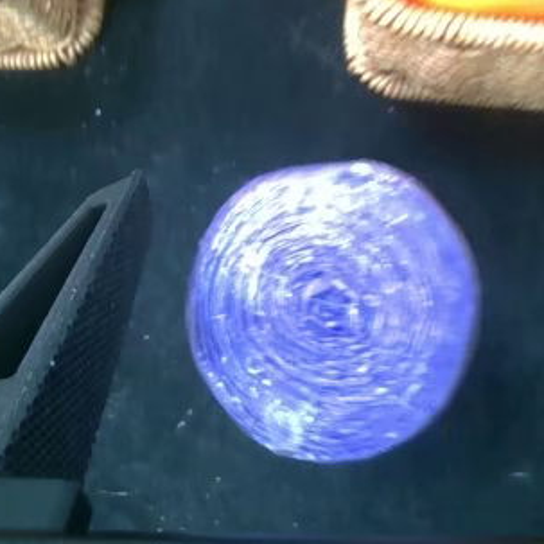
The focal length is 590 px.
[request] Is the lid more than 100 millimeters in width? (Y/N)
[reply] N
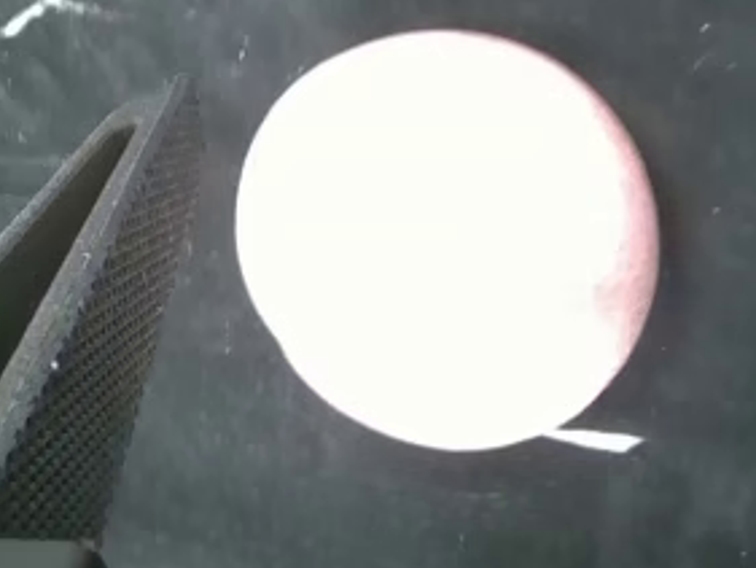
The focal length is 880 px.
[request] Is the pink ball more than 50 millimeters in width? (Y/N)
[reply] Y
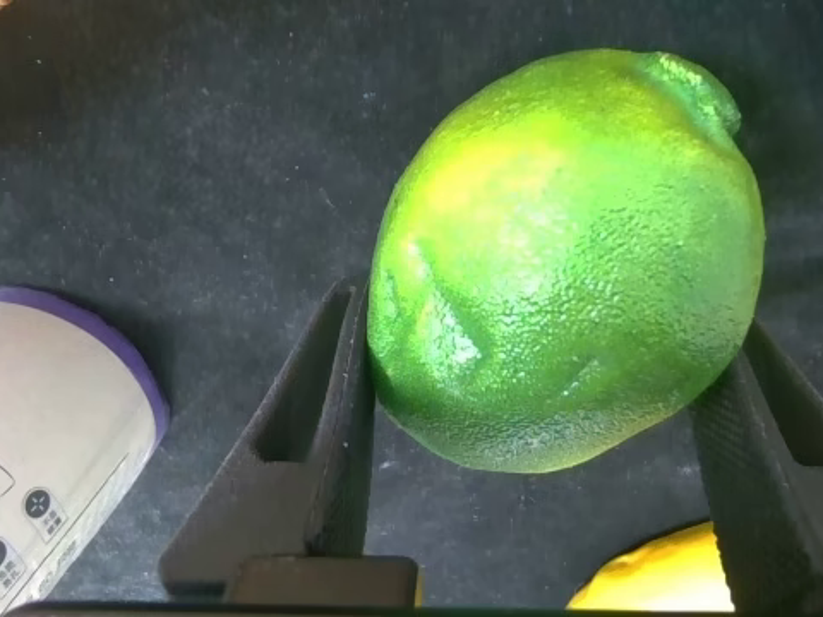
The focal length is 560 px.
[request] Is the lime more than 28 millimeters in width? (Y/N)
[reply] Y
